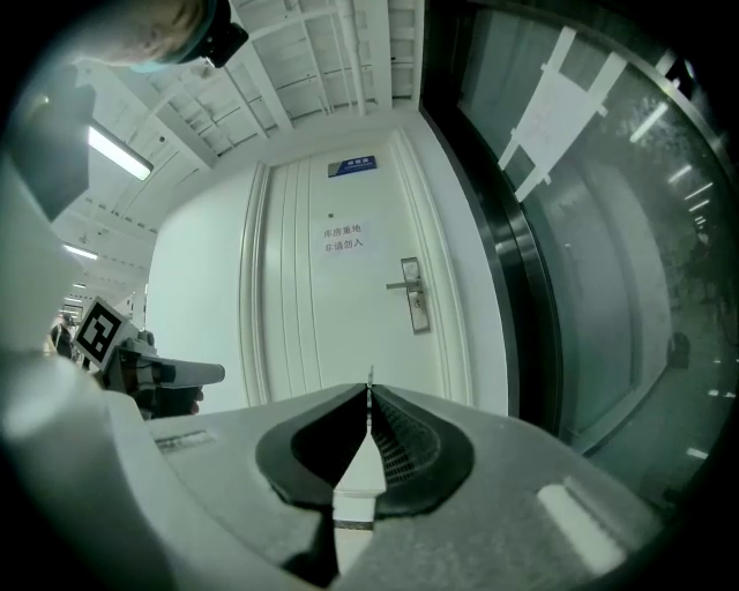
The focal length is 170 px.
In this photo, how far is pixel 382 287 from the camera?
762 millimetres

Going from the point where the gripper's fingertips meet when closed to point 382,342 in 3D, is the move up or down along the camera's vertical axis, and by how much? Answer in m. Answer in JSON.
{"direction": "down", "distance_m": 0.153}

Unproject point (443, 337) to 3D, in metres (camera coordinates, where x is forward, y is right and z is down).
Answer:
(0.663, 0.294, 0.178)

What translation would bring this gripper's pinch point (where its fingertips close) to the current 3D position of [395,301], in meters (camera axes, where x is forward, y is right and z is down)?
(0.639, 0.112, -0.018)

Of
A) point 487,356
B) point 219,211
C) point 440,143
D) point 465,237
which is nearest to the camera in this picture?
point 487,356

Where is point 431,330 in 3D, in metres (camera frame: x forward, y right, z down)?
(0.704, 0.253, 0.156)

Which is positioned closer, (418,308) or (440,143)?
(418,308)

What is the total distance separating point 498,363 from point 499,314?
0.690ft

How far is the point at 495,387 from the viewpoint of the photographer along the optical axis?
0.605 m

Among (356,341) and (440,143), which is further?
(440,143)

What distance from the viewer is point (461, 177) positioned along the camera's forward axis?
2.474ft

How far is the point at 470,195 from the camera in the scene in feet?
2.385

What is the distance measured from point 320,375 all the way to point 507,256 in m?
0.971

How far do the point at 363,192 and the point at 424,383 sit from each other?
0.981 metres

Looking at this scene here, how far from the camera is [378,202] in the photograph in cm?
83.6

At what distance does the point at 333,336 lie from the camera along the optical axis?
2.463 feet

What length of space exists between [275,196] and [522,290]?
140.3 centimetres

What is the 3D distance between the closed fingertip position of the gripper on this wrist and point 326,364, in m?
0.706

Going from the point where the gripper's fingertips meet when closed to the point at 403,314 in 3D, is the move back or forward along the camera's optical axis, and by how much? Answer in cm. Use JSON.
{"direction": "forward", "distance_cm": 62.7}

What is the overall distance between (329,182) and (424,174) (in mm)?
529

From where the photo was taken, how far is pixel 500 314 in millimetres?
656

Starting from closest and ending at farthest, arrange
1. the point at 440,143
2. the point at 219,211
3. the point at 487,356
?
the point at 487,356
the point at 440,143
the point at 219,211

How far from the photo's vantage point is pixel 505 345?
631mm

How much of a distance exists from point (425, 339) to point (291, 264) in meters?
0.729

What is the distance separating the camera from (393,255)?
0.781 m

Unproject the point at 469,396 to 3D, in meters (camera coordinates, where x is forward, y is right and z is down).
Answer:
(0.599, 0.402, 0.422)

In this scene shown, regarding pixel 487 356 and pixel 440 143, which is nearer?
pixel 487 356
